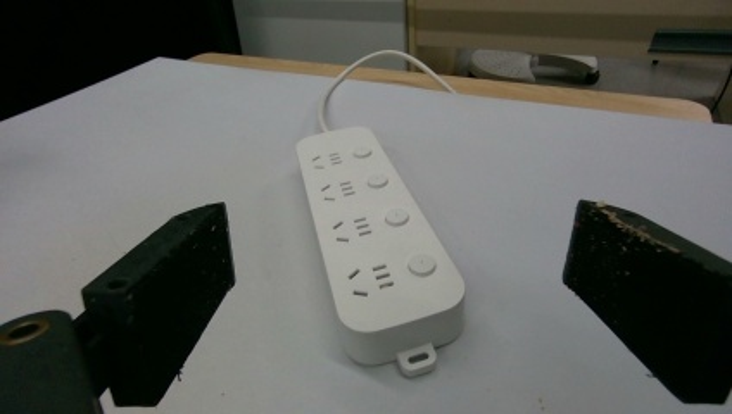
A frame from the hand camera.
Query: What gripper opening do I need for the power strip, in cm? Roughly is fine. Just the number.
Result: 7
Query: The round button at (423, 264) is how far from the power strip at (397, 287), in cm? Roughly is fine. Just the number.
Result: 2
